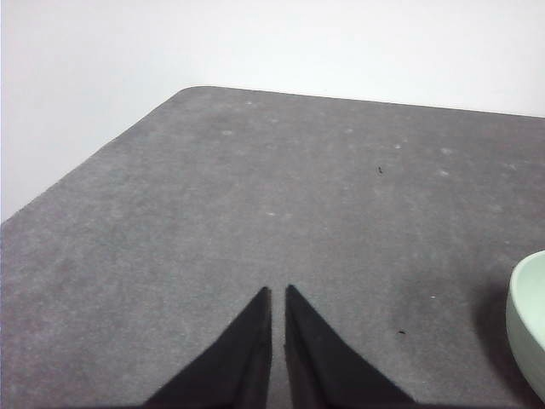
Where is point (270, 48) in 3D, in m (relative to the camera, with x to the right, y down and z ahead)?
(-0.015, -0.273, 0.674)

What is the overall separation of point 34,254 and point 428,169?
16.66 inches

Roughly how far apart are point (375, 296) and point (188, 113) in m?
0.434

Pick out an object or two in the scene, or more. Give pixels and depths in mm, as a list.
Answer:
- green bowl (530, 328): 200 mm

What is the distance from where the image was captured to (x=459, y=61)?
64.6cm

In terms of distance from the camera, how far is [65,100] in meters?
0.767

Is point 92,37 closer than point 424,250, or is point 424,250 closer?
point 424,250

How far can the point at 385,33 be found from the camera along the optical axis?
638 millimetres

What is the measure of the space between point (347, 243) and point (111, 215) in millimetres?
219

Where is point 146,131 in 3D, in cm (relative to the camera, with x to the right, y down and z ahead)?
(-18.2, -10.1, 53.2)

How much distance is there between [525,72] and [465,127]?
0.156m

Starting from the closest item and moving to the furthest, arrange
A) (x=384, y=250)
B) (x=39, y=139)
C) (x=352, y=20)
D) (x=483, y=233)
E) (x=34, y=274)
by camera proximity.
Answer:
(x=34, y=274) < (x=384, y=250) < (x=483, y=233) < (x=352, y=20) < (x=39, y=139)

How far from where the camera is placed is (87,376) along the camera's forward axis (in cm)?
22.6

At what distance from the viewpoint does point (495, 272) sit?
322mm

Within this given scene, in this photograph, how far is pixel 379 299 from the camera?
28.8cm

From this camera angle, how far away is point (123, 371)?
23.0cm

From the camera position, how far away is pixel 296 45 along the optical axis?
0.666m

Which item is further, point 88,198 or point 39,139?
point 39,139
